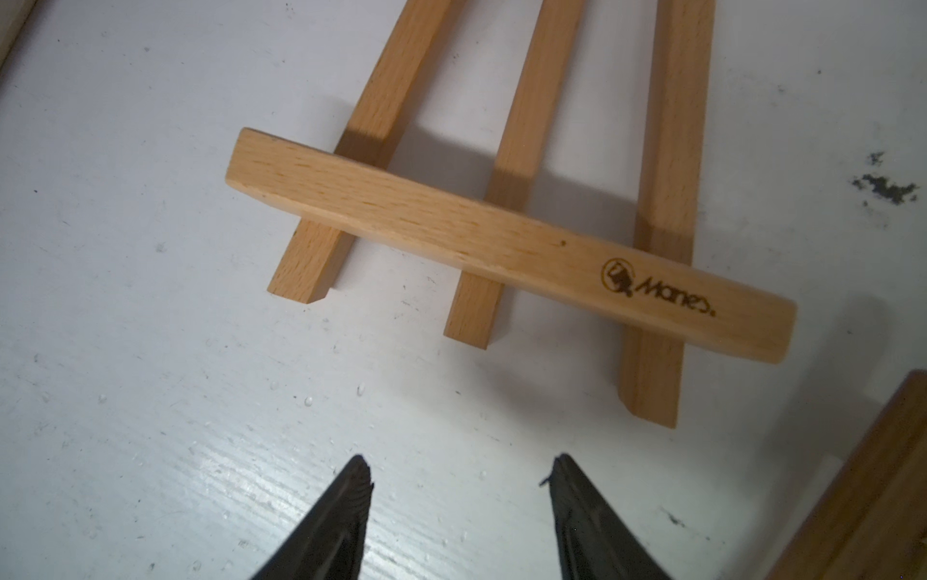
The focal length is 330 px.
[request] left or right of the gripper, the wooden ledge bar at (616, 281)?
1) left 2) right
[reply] 2
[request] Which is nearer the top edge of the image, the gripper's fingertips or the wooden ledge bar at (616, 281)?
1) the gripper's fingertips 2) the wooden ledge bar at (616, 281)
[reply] 2
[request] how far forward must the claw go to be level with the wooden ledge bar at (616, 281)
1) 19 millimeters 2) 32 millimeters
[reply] 2
